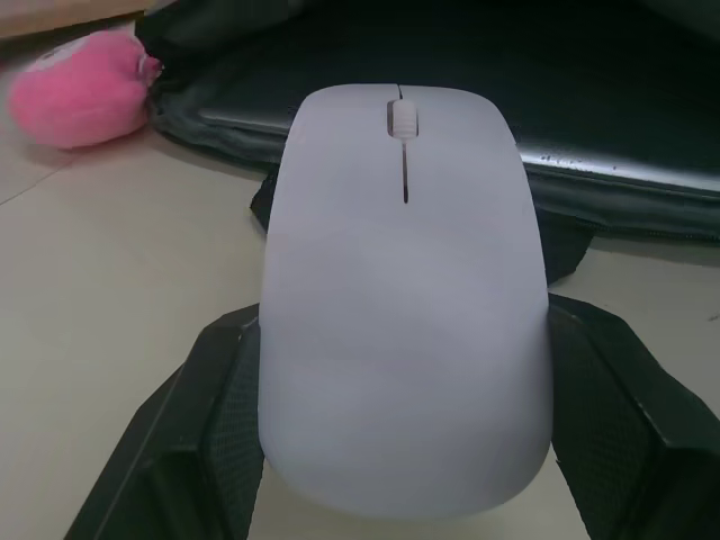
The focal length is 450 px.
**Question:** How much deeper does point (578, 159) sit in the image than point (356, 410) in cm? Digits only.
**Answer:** 12.6

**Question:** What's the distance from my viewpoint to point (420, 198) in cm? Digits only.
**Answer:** 9.1

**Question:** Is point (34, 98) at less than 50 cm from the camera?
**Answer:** Yep.

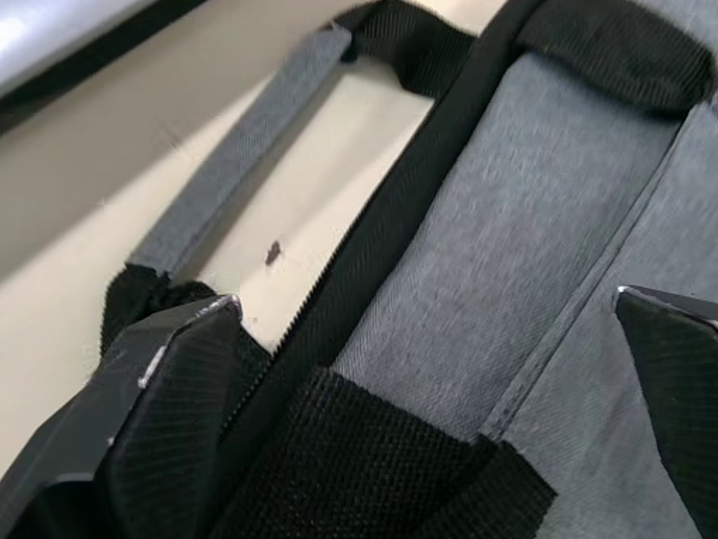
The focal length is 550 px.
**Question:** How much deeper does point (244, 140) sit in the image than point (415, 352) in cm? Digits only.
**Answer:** 5.1

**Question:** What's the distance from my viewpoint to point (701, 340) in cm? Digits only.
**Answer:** 7.5

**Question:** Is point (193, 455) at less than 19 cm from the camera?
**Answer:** Yep.

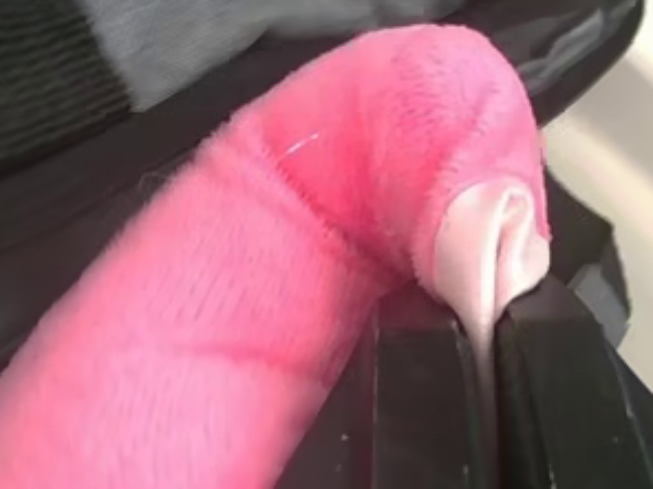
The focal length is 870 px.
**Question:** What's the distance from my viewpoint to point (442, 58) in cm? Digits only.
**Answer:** 9.7

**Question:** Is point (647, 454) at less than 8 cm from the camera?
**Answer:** Yep.

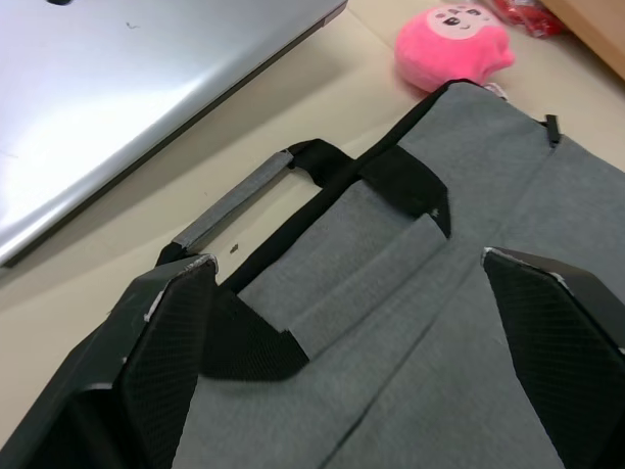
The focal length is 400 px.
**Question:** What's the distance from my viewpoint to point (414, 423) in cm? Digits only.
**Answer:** 16.9

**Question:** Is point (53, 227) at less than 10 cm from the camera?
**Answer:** Nope.

